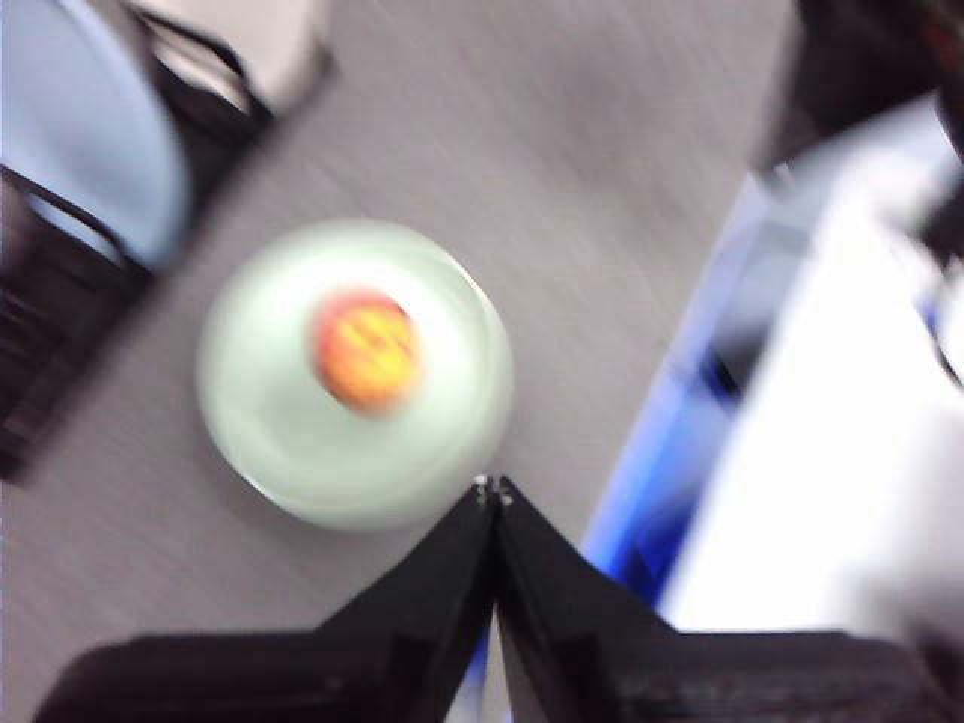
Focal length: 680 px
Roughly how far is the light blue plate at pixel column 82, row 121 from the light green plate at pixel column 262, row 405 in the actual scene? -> 231 mm.
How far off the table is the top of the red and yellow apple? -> 60 mm.
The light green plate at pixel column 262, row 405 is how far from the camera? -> 475 mm.
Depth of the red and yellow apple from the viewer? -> 430 mm.
